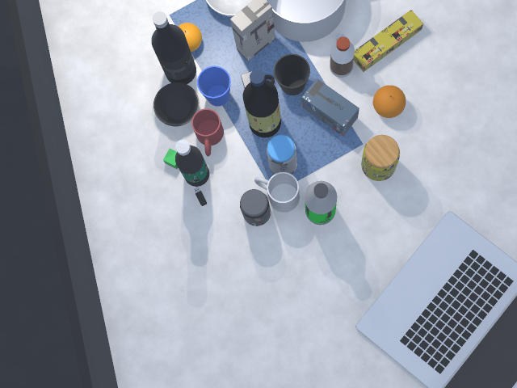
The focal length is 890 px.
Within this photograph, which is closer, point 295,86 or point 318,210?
point 318,210

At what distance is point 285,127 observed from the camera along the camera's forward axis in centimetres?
208.2

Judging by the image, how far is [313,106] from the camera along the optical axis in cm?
201.8

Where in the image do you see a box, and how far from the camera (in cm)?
[387, 40], 207.9 cm

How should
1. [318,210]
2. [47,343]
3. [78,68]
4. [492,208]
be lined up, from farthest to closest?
[47,343]
[78,68]
[492,208]
[318,210]

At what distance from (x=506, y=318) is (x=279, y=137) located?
2.053 feet

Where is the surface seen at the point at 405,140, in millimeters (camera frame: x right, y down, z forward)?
(340, -125, 2059)

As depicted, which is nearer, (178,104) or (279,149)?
(279,149)

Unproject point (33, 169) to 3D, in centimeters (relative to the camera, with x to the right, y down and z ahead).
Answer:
(-76.8, -8.4, 302.7)

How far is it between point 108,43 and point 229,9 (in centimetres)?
30.5

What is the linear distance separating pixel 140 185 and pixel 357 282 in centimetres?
55.1

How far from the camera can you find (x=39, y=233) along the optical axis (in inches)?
117.09

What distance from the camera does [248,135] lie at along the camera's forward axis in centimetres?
208.3

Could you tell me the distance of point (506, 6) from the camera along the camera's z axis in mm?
2118

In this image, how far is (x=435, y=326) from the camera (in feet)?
6.39

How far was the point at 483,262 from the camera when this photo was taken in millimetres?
1972

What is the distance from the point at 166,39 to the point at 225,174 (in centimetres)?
35.2

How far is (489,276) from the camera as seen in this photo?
1.96 meters
